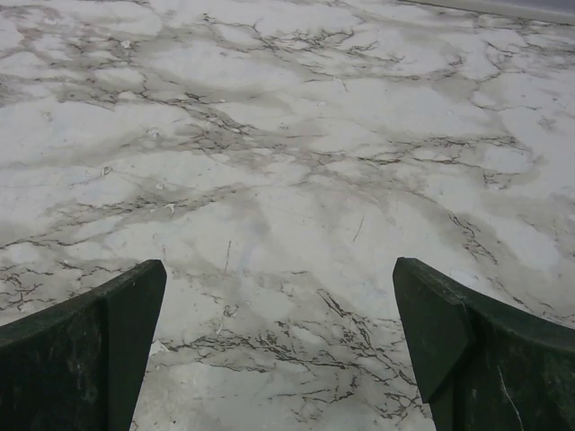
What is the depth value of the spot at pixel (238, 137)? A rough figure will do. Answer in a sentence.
Its depth is about 29 cm.

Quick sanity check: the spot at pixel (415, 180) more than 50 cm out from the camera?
nope

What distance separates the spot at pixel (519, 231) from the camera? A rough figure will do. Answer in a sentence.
The spot at pixel (519, 231) sits about 25 cm away.

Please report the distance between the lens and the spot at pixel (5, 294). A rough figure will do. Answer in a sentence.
The spot at pixel (5, 294) sits about 22 cm away.

